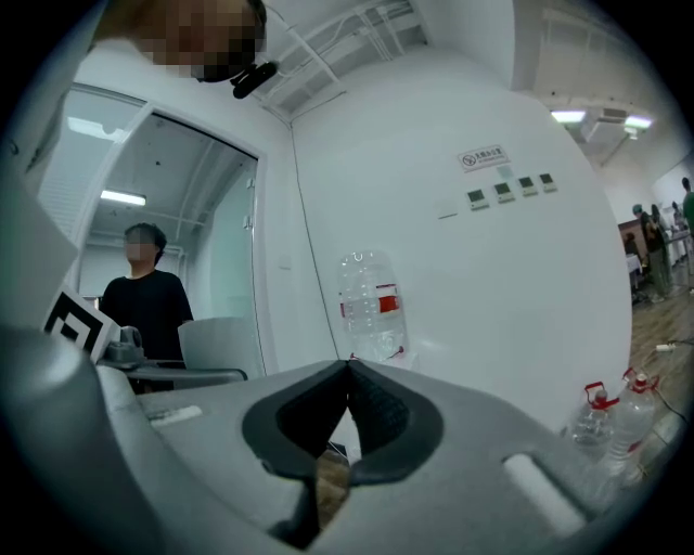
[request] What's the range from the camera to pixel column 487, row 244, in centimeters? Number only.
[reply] 59.8
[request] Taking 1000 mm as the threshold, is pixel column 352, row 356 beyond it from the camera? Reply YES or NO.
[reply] NO
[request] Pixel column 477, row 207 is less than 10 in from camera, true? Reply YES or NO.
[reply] NO
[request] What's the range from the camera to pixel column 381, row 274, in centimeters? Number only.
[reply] 63.0
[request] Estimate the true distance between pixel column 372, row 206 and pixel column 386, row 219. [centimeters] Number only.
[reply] 12.4
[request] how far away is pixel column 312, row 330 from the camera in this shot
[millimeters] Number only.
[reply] 1031
